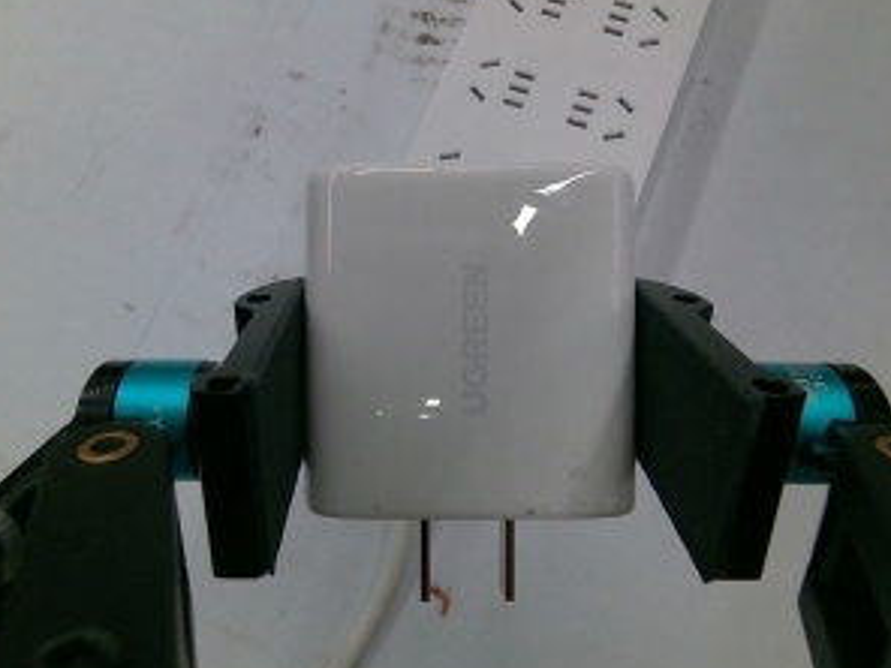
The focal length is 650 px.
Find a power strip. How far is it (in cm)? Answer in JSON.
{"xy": [558, 88], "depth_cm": 24.6}
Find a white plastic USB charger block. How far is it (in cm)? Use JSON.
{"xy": [471, 293], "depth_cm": 7.9}
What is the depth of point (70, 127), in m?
0.300
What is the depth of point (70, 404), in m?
0.265
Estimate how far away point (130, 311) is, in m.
0.272
